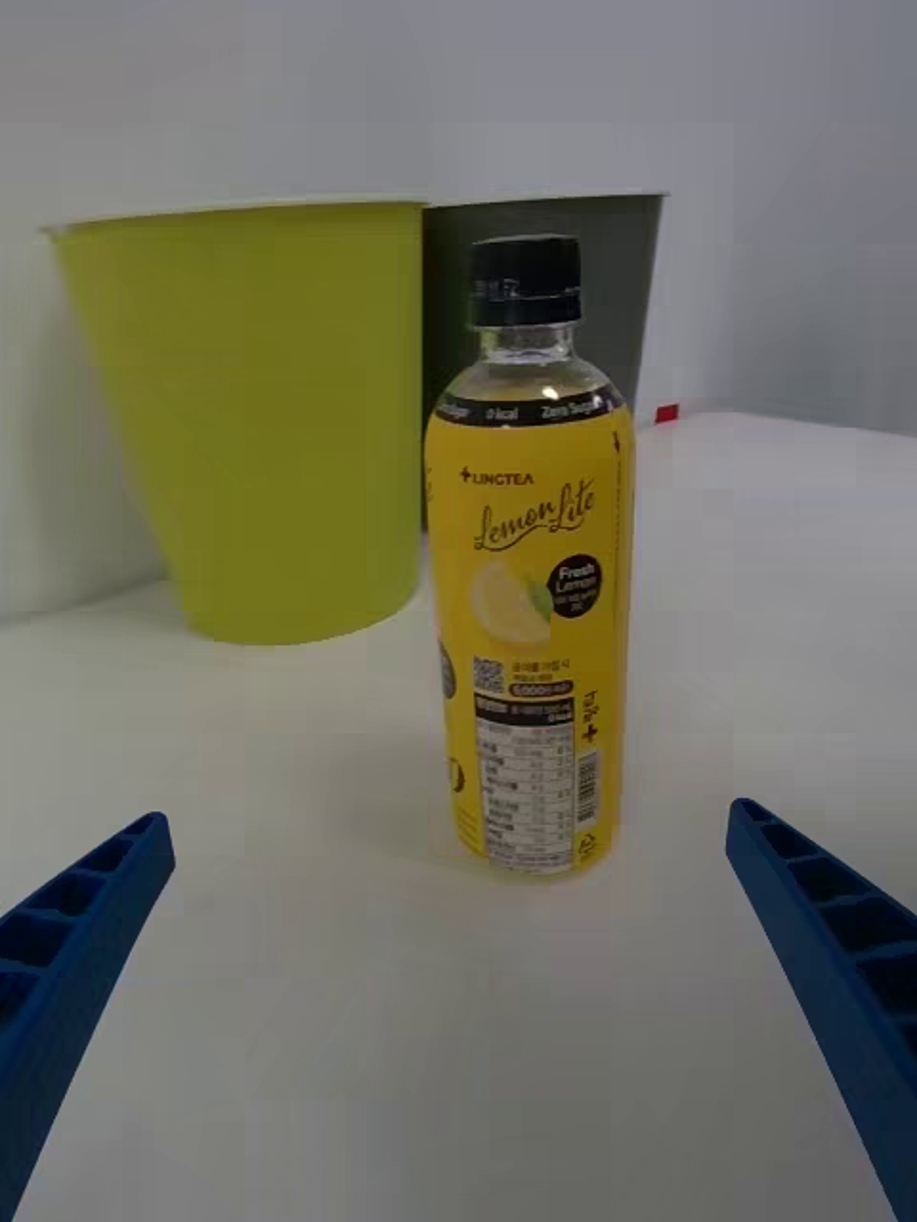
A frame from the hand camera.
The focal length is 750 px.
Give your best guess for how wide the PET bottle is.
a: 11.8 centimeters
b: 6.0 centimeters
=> b: 6.0 centimeters
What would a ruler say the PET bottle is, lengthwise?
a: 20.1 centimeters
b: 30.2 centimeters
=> a: 20.1 centimeters
